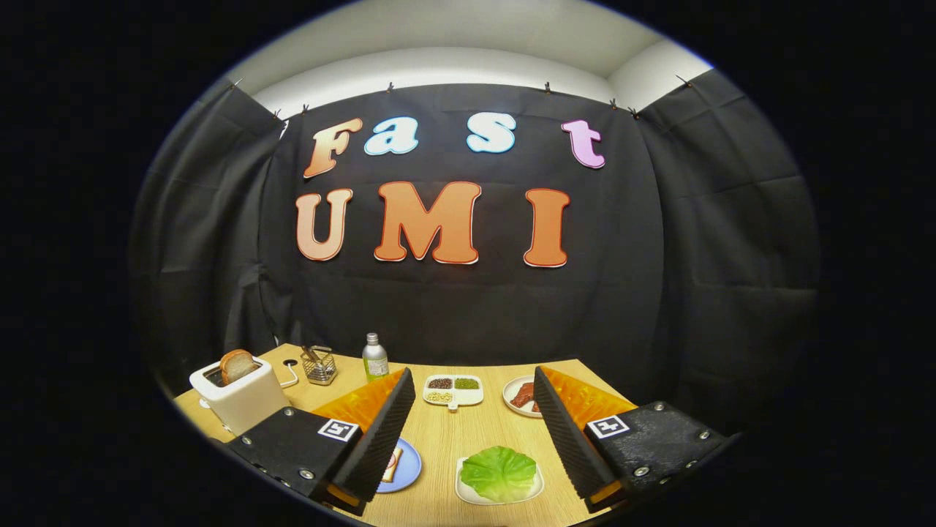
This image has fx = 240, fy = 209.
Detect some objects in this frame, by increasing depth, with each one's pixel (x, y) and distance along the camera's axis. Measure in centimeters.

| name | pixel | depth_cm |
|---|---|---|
| green bottle | [374, 356] | 51.3 |
| metal wire basket | [319, 367] | 51.4 |
| white divided tray | [460, 397] | 53.6 |
| blue letter | [491, 131] | 76.2 |
| blue letter | [396, 135] | 76.3 |
| purple letter | [581, 137] | 76.4 |
| orange letter | [336, 138] | 77.0 |
| orange letter | [451, 214] | 77.7 |
| orange letter | [338, 199] | 78.1 |
| orange letter | [545, 250] | 79.0 |

